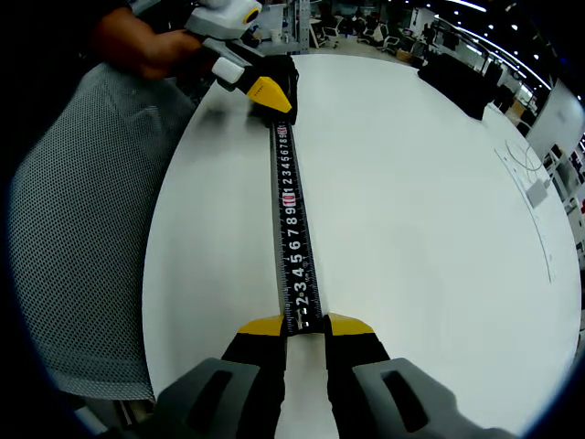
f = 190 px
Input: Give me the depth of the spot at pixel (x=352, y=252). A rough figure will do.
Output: approximately 15 cm
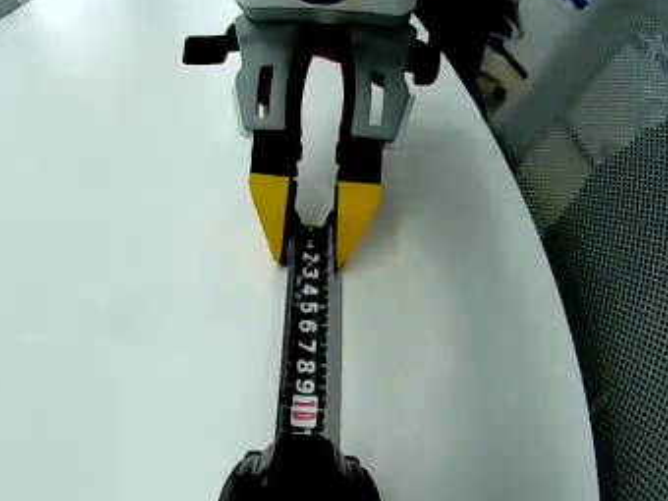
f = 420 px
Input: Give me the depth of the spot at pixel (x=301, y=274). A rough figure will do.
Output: approximately 21 cm
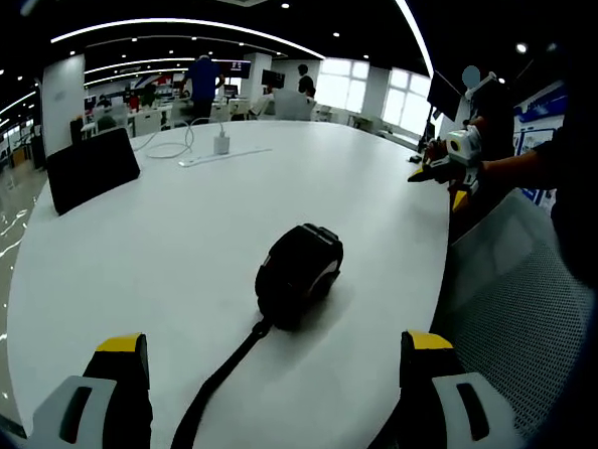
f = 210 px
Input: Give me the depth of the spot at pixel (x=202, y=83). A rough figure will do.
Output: approximately 247 cm
